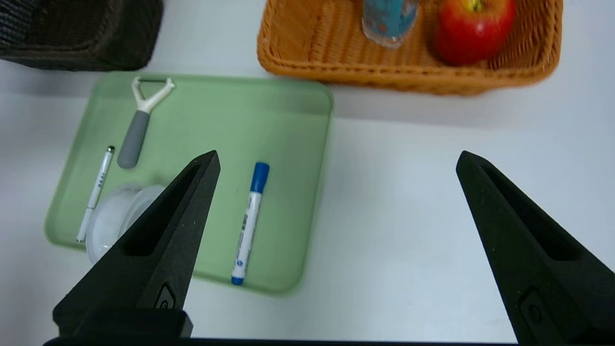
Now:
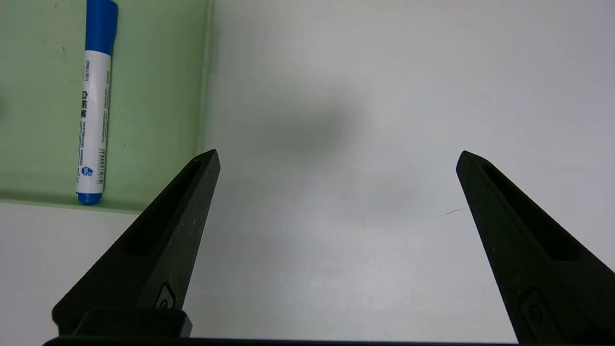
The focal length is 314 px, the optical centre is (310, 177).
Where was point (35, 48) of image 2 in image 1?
[222, 188]
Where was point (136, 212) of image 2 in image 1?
[263, 293]
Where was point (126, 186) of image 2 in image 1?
[259, 274]
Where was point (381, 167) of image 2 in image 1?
[435, 278]
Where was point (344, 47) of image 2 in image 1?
[407, 191]
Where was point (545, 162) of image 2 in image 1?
hidden
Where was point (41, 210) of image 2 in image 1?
[207, 285]
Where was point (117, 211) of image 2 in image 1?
[251, 290]
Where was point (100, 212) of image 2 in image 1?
[240, 290]
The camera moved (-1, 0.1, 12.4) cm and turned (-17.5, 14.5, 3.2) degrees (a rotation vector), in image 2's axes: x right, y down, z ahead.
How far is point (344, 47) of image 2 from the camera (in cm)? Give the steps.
Same point in image 1: (407, 191)
Lens distortion: small
With the camera's turn undone = (407, 191) rotated by (17.5, -14.5, -3.2) degrees = (324, 91)
Parallax in y = 91 - 47 = 44 px
Pixels from centre = 91 - 177 = -86 px
Depth = (focal length * move down - pixels from centre * move ahead) / parallax = (314 * 0.1 - (-86) * 12.4) / 44 = (31.4 - (-1066.4)) / 44 = 1097.8 / 44 = 24.9 cm
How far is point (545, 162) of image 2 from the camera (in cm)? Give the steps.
Same point in image 1: hidden, so can't triangulate
Depth by eye ~ 25.9 cm
